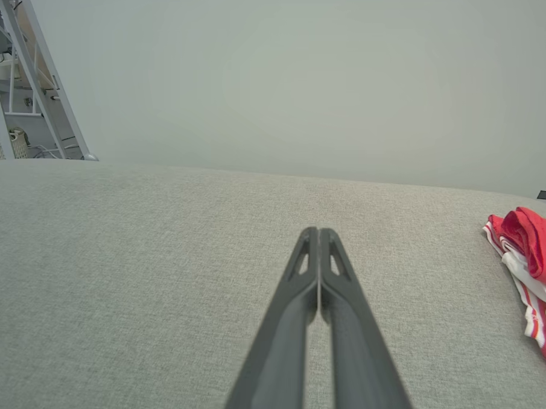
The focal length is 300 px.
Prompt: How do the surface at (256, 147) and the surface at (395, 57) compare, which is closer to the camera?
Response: The surface at (395, 57)

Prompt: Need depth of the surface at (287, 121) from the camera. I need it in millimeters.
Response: About 664 mm

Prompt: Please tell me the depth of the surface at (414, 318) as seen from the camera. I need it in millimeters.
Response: About 241 mm

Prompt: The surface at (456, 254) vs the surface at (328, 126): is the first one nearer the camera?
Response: Yes

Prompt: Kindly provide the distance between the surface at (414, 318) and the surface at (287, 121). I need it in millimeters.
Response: About 517 mm

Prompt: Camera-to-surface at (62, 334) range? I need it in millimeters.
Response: About 254 mm

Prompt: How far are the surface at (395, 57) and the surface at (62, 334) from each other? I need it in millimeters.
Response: About 611 mm

